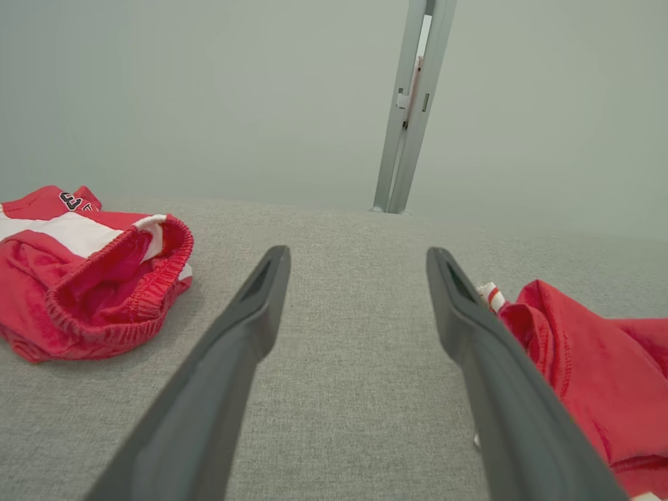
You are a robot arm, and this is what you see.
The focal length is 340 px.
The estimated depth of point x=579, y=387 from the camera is 8.0 inches.
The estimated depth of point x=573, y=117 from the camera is 27.5 inches.
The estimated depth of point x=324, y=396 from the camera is 8.8 inches.
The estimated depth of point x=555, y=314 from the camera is 8.3 inches.
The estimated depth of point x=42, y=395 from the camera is 8.1 inches.
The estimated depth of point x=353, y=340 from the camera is 10.3 inches.
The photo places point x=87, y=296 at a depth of 8.7 inches.
